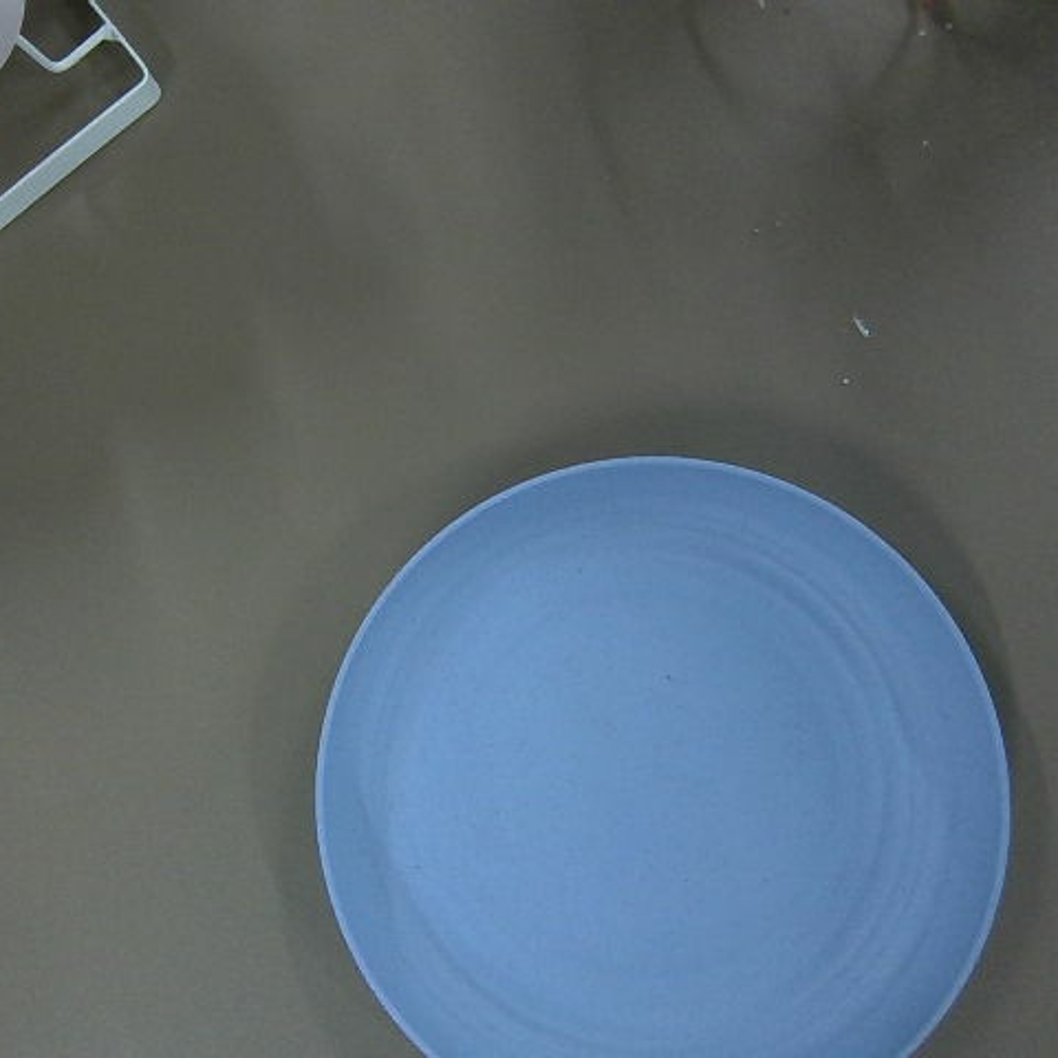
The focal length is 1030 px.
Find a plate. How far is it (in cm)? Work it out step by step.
Position in the image: (664, 794)
Endpoints: (320, 757), (1003, 757)
Size in pixels = 1003 − 320 = 683 px
Physical size ≈ 22.9 cm
Depth = focal length × physical size / size in pixels = 1030 × 22.9 / 683 = 34.5 cm
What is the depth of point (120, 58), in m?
0.39
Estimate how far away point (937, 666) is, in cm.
34.8
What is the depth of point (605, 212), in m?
0.38
